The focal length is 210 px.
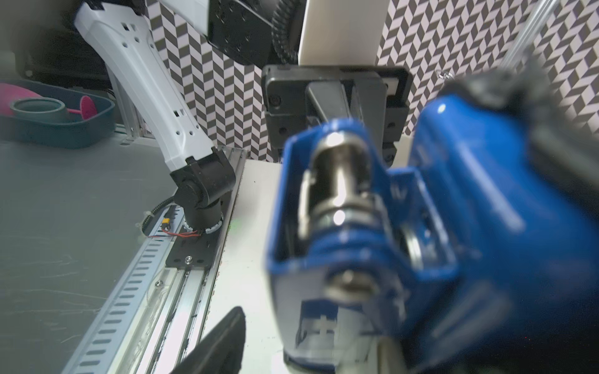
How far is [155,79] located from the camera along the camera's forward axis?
30.0cm

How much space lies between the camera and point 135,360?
10.48 inches

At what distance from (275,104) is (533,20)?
804 mm

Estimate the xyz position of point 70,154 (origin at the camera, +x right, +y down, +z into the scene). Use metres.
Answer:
(-0.554, -0.084, 0.481)

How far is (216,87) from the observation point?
0.56m

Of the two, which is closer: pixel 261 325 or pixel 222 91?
pixel 261 325

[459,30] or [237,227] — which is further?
[459,30]

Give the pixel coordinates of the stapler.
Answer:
(421, 211)

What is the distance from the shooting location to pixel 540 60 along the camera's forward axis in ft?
1.79

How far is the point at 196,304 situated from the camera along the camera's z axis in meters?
0.33

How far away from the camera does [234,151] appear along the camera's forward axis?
2.128 ft

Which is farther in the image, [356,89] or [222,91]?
[222,91]

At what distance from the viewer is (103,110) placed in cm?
54.6

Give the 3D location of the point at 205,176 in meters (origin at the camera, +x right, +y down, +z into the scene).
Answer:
(-0.172, -0.025, 0.339)

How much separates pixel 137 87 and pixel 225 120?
323 mm

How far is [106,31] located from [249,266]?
0.37 metres

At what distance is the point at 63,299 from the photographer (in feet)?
0.97

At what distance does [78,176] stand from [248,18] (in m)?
0.52
